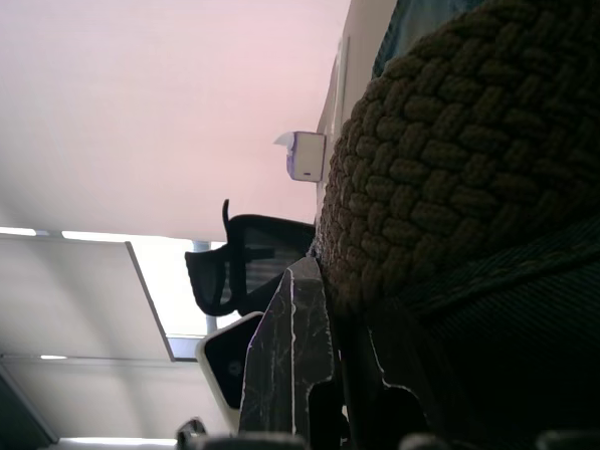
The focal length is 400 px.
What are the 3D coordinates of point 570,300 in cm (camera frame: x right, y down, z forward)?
(5.0, 1.4, 7.2)

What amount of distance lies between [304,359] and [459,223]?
3.4 centimetres

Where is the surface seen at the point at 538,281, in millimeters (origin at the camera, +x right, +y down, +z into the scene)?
(43, 10, 70)

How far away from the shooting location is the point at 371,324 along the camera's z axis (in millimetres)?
67

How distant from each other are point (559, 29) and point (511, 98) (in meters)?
0.01

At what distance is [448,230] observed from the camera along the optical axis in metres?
0.07

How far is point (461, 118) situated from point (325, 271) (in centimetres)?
3.7

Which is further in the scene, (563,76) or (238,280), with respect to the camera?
(238,280)

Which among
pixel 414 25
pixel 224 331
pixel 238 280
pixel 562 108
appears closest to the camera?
pixel 562 108

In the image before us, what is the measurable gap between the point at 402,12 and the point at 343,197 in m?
0.33

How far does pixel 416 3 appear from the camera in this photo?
0.31 metres

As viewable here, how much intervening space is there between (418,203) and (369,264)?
0.01 m

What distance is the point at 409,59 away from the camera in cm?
7.1

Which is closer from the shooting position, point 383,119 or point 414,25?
point 383,119

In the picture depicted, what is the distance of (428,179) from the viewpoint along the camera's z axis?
0.07 meters

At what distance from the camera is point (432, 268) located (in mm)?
68

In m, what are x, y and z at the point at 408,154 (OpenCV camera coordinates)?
(0.019, -0.012, 0.067)

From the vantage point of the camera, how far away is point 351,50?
595mm

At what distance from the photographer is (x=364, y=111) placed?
7.5 centimetres

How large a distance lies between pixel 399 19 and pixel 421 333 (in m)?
0.35

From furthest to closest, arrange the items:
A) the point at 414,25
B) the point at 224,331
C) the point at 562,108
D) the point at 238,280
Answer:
the point at 238,280, the point at 414,25, the point at 224,331, the point at 562,108

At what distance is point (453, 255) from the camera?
0.07 m
